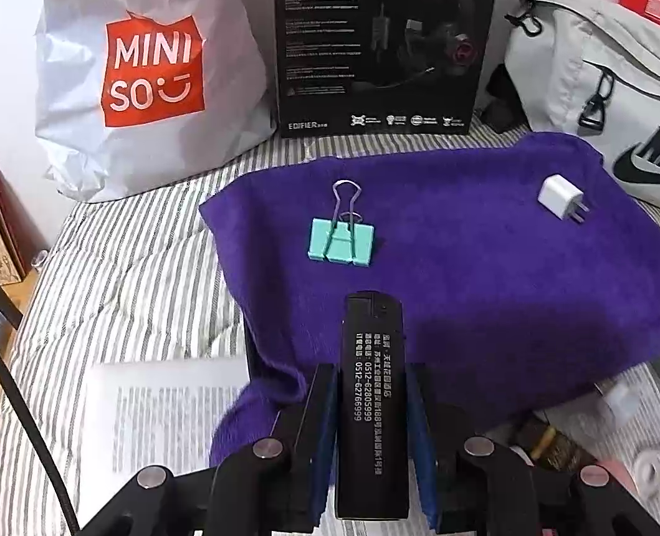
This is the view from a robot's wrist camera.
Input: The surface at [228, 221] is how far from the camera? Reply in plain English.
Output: The estimated depth of the surface at [228, 221] from the camera is 9.8 inches.
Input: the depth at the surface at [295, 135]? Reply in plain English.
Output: In this image, the depth of the surface at [295, 135] is roughly 15.1 inches.
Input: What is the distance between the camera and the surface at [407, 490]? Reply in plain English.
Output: From the lens, the surface at [407, 490] is about 3.7 inches away.
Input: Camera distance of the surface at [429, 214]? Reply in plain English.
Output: The surface at [429, 214] has a depth from the camera of 11.5 inches.
